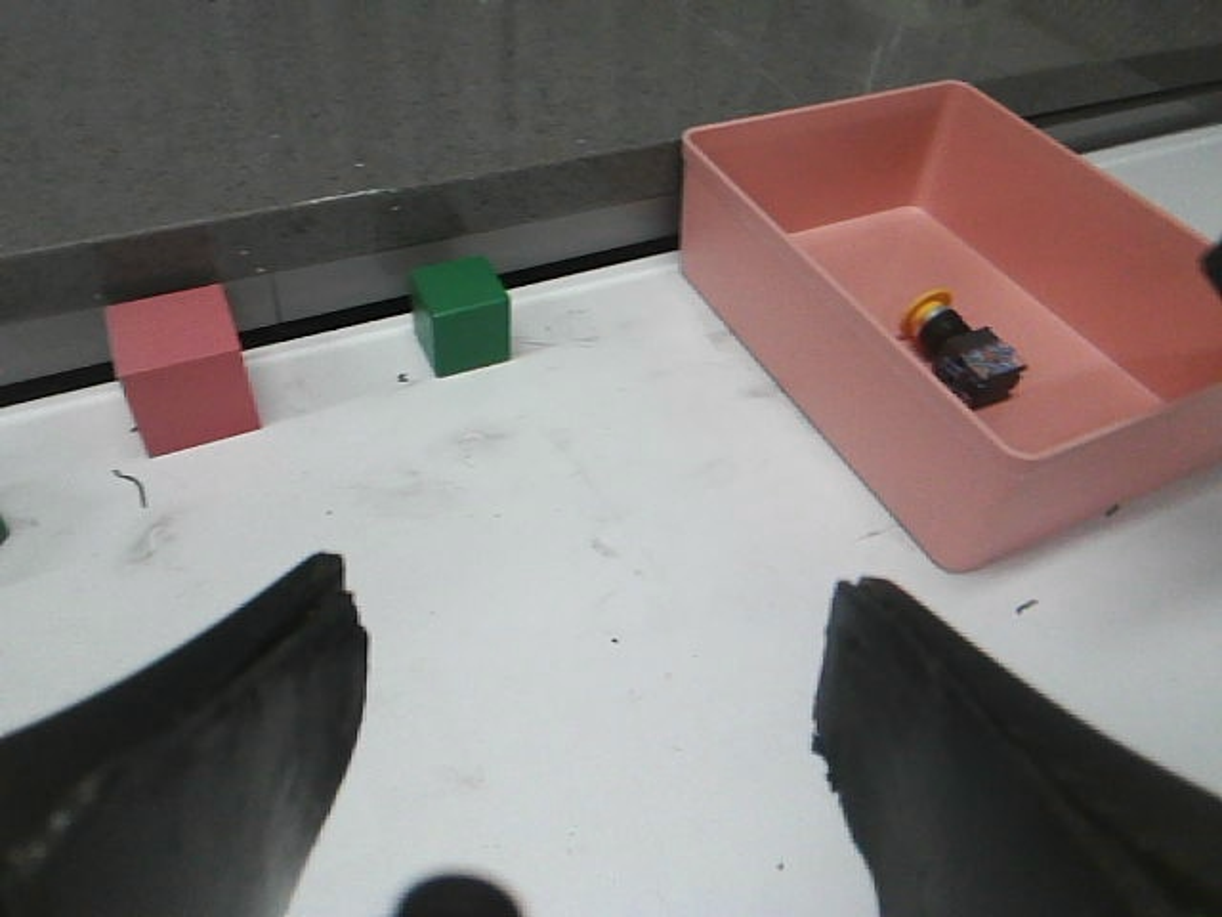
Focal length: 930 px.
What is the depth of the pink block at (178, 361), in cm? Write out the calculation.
True size ≈ 8.2 cm
Edges: (161, 296), (200, 444)
Size in pixels = √((200 − 161)² + (444 − 296)²) = 153 px
Depth = focal length × true size ÷ size in pixels = 930 × 8.2 ÷ 153 = 49.8 cm
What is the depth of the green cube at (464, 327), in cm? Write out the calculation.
True size ≈ 6.4 cm
Edges: (451, 262), (473, 367)
Size in pixels = √((473 − 451)² + (367 − 262)²) = 107 px
Depth = focal length × true size ÷ size in pixels = 930 × 6.4 ÷ 107 = 55.6 cm
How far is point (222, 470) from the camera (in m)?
0.506
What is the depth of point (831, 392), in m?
0.526
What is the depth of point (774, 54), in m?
0.720
